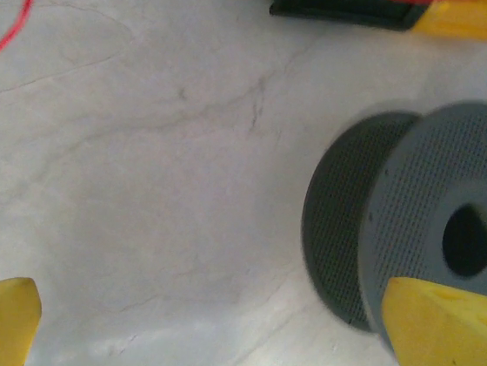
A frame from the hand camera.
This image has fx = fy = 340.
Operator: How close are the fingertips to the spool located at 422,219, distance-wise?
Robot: 19.2 cm
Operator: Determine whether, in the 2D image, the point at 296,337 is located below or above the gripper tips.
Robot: below
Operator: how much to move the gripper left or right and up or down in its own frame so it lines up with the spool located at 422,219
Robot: right by 14.1 cm, then down by 5.6 cm
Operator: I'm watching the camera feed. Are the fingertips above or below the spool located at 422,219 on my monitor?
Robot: below
